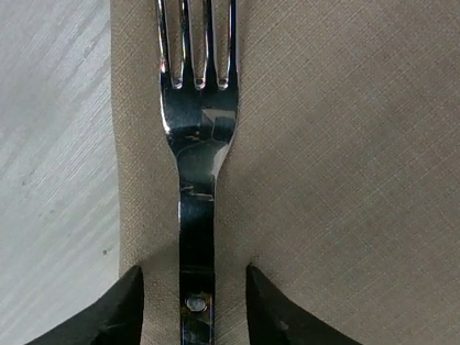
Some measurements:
Question: Sideways adjustment for the tan cloth napkin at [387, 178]?
Answer: right: 0.063 m

Question: The fork — how far ahead of the fingertips along the approach axis?
Answer: 0.027 m

Question: How much more forward travel do the fingers need to be level with the tan cloth napkin?
Answer: 0.013 m

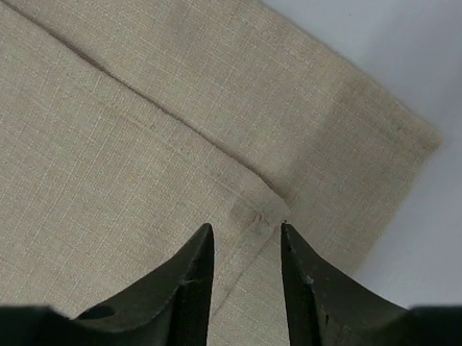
Question: Sideways adjustment for the cloth at [153, 21]?
Answer: left: 0.034 m

Question: The cloth at [153, 21] — how far ahead of the fingertips along the approach axis?
Answer: 0.060 m

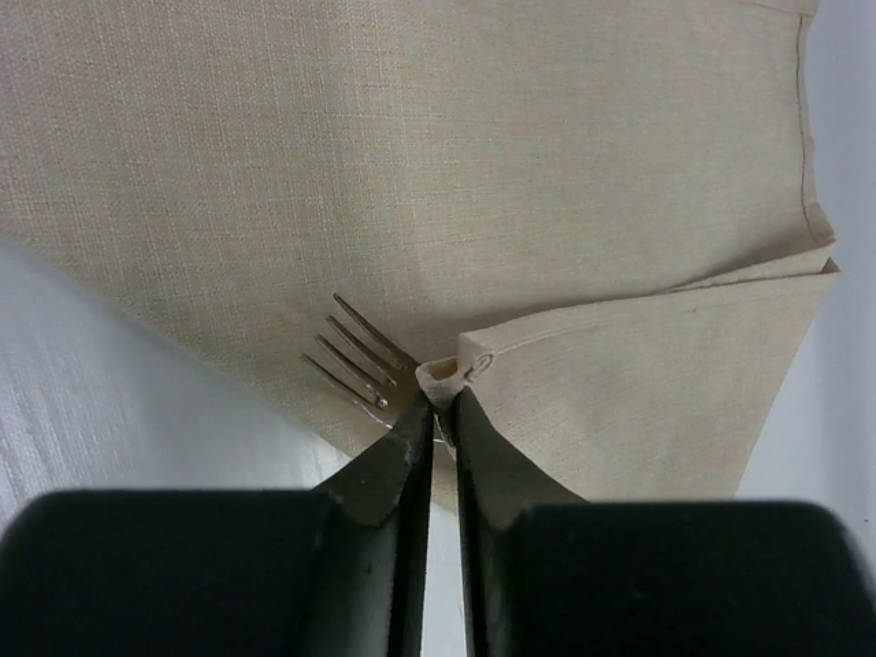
Question: Sideways adjustment for the tan cloth napkin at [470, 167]?
Answer: right: 0.011 m

Question: The fork — how far ahead of the fingertips along the approach axis?
Answer: 0.019 m

